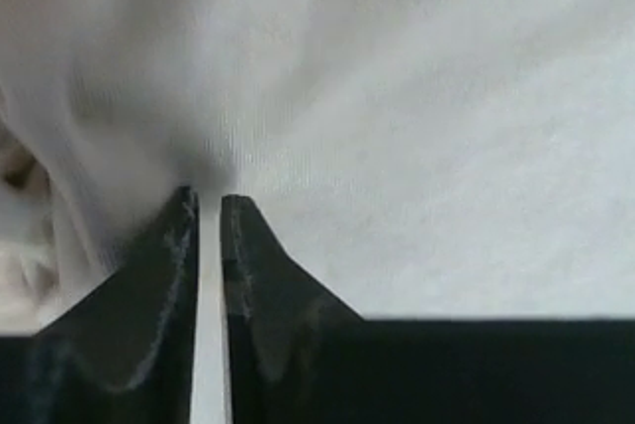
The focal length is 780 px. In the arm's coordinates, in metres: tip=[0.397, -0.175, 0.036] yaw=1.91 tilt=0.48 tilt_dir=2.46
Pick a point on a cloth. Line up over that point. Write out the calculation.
Cloth: at (513, 36)
Where the gripper would land: (204, 191)
Error right in the image ≈ 0.071 m
Error up in the image ≈ 0.019 m
Image right, in the arm's axes = (cos(yaw), sin(yaw)) = (cos(1.91), sin(1.91)) = (-0.333, 0.943)
Image up, in the arm's axes = (-sin(yaw), cos(yaw)) = (-0.943, -0.333)
Move = error right · image right + error up · image up = 0.071 · (-0.333, 0.943) + 0.019 · (-0.943, -0.333) = (-0.042, 0.061) m
Target = tip + move = (0.397, -0.175) + (-0.042, 0.061) = (0.355, -0.114) m
Distance to move = √((-0.042)² + 0.061²) = 0.074 m
Lined up before moving (within 0.02 m)? 0.074 ≥ 0.02, so no
